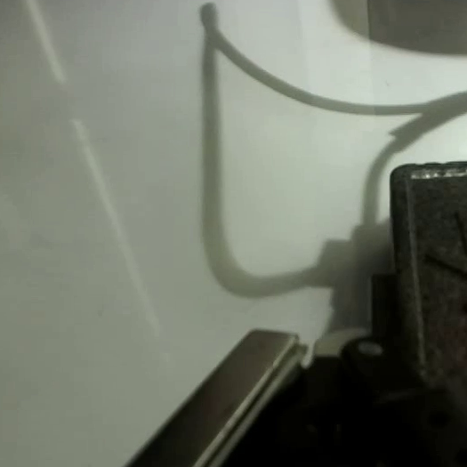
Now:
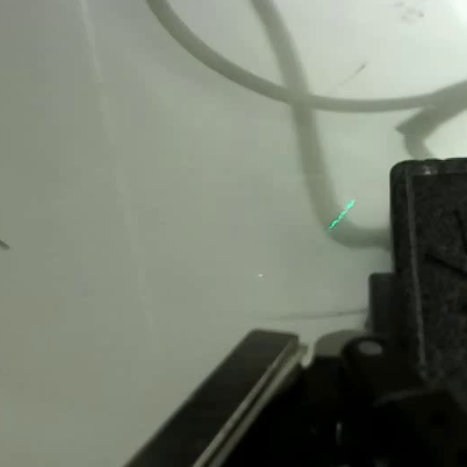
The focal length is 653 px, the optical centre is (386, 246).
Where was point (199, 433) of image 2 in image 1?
on the gripper
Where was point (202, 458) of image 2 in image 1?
on the gripper
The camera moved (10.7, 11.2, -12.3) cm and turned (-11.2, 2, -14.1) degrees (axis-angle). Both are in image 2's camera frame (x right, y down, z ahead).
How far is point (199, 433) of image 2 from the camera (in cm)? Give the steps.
In image 1: it moves with the camera, so can't triangulate
Depth ≈ 9.6 cm
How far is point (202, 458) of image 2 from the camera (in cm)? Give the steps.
In image 1: it moves with the camera, so can't triangulate
Depth ≈ 9.1 cm
